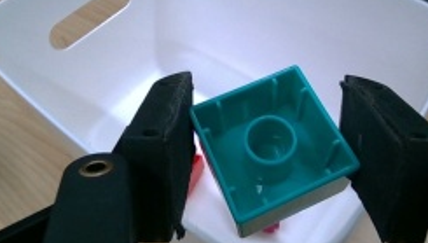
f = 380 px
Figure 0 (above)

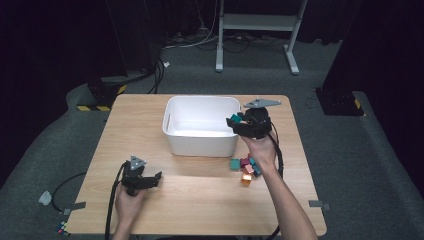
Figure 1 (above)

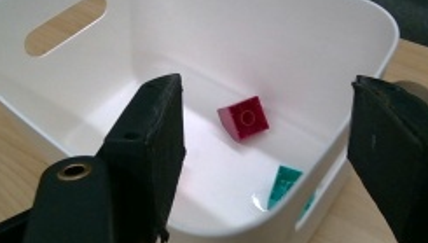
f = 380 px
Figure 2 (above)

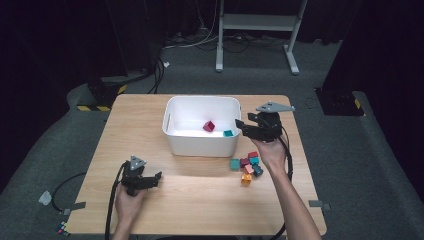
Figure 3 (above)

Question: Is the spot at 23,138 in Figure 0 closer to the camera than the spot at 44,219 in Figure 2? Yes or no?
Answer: No.

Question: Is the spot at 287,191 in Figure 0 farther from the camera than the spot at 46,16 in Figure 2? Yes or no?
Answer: No.

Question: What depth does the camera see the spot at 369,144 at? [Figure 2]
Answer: 3.6 inches.

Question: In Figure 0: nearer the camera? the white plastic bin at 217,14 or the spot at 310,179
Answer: The spot at 310,179.

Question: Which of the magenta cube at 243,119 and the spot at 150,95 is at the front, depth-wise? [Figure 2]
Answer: The spot at 150,95.

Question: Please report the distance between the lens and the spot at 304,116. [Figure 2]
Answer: 13.3 inches.

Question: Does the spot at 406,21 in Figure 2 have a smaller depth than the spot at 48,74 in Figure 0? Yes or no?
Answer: No.

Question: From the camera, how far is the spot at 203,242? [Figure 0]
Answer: 6.1 inches.

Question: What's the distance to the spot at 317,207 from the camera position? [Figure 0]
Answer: 11.7 inches.

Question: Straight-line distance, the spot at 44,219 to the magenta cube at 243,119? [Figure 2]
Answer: 11.1 inches.

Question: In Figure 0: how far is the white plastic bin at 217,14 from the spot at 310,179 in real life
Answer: 10.7 inches.

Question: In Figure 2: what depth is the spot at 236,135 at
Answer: 13.3 inches.

